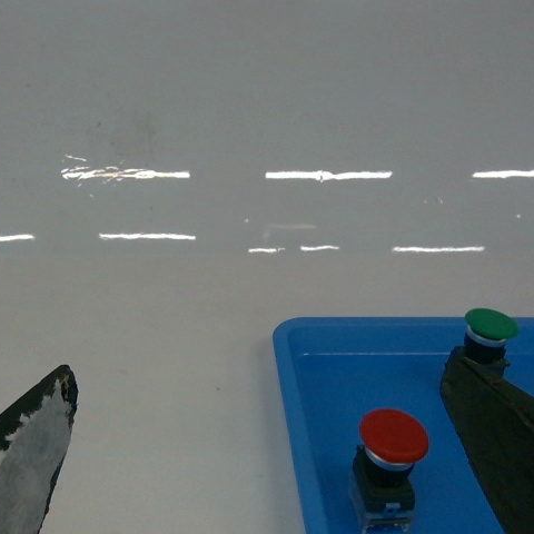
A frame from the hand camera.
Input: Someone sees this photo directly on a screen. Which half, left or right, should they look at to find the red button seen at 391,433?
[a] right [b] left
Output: [a] right
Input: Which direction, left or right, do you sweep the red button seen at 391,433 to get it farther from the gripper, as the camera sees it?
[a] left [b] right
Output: [b] right
